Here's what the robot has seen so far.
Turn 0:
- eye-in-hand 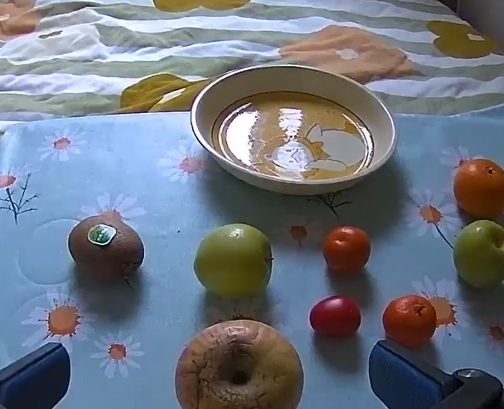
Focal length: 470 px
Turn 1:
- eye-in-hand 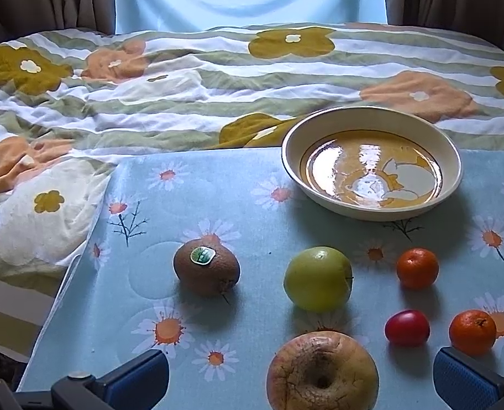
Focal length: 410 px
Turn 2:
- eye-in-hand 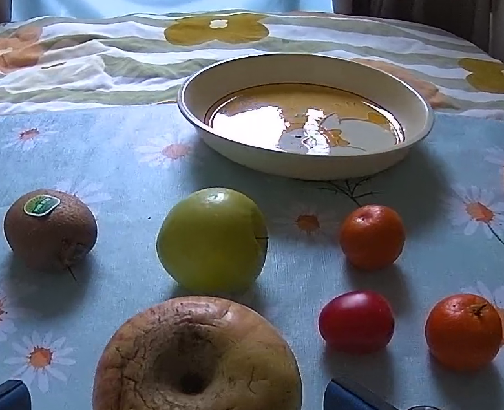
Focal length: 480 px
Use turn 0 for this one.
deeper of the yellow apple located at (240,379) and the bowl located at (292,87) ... the bowl
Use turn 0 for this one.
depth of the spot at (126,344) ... 30.4 centimeters
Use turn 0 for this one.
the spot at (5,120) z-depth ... 80.6 centimeters
